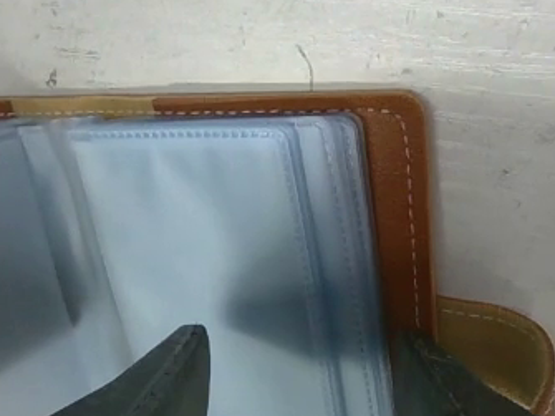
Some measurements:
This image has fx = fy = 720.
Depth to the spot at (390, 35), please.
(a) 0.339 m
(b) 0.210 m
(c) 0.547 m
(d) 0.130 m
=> (d)
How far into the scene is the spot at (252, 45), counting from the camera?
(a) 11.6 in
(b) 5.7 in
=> (b)
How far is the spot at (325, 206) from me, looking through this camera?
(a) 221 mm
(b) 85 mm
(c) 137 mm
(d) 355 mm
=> (c)
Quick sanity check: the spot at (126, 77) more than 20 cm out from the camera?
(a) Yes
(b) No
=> (b)
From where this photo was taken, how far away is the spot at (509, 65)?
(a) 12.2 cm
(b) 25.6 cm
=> (a)
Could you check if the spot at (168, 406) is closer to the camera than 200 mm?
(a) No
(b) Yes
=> (b)
